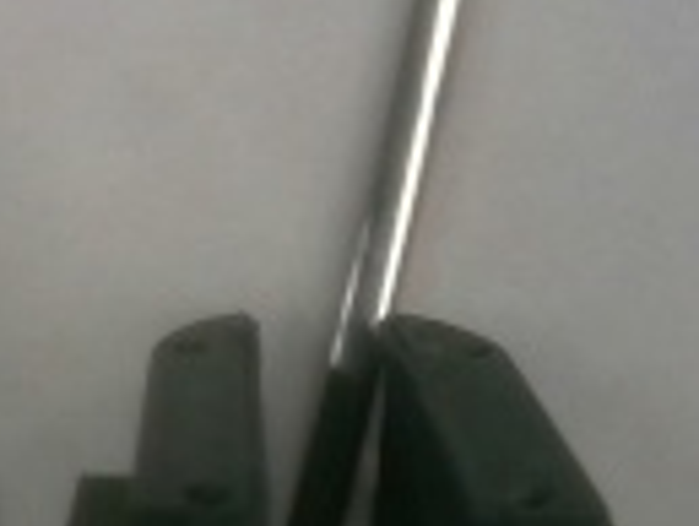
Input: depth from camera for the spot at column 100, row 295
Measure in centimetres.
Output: Approximately 10.9 centimetres.
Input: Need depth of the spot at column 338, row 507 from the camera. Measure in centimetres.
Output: Its depth is about 10.3 centimetres.
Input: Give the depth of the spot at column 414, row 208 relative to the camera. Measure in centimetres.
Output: Close to 11.3 centimetres.
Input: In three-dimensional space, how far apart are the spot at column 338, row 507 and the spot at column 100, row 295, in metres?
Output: It comes to 0.030 metres.
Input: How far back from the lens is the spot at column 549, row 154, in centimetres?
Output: Somewhere near 11.5 centimetres.
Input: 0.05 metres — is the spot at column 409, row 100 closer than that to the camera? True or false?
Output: false
